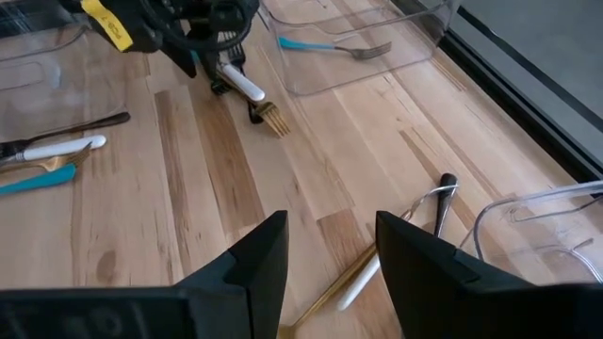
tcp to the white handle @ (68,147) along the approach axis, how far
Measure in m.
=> 0.241
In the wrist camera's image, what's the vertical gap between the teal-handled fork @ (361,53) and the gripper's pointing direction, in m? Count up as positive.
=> 0.057
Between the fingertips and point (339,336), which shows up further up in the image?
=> the fingertips
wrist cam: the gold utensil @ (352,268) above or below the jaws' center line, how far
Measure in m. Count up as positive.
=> -0.127
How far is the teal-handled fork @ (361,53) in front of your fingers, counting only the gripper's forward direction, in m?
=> 0.318
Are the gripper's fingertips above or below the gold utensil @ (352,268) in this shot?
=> above
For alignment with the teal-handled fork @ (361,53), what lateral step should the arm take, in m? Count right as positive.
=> 0.056
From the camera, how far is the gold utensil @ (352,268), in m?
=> 0.277
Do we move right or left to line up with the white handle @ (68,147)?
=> left
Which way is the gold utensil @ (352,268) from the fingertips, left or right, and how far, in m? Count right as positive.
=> 0.030
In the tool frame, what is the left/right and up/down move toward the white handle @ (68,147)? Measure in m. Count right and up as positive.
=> (-0.289, -0.044)
